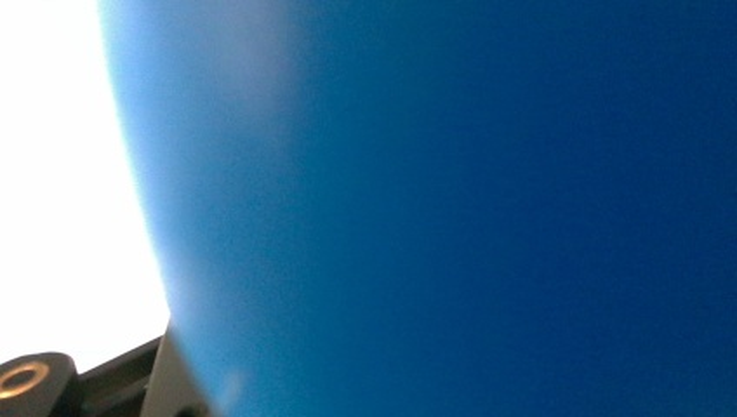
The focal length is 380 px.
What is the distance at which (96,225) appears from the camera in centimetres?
19.3

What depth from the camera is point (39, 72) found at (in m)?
0.26

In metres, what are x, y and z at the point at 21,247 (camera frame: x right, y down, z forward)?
(-0.171, 0.019, 0.186)

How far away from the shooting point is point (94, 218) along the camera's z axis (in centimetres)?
19.5

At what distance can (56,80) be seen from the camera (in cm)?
25.7

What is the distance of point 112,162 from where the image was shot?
0.21 m

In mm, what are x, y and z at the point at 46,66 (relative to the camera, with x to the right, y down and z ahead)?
(-228, -101, 266)

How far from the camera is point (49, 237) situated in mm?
189

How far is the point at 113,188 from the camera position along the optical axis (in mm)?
205

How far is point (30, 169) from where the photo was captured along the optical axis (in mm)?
213

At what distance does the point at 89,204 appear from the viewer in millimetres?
200
